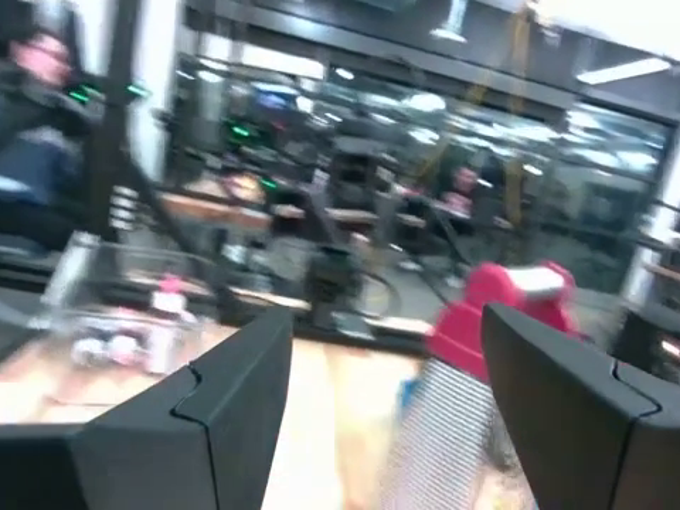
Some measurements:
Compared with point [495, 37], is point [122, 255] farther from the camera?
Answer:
No.
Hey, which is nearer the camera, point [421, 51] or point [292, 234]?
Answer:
Point [292, 234].
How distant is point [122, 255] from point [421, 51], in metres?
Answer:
Approx. 4.25 m.
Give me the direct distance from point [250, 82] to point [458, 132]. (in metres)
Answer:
Approx. 2.05 m.
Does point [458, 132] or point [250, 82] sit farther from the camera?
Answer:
Point [458, 132].
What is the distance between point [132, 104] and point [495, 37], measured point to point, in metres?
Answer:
Approx. 4.55 m.
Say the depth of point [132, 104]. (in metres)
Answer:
Approx. 0.66 m.
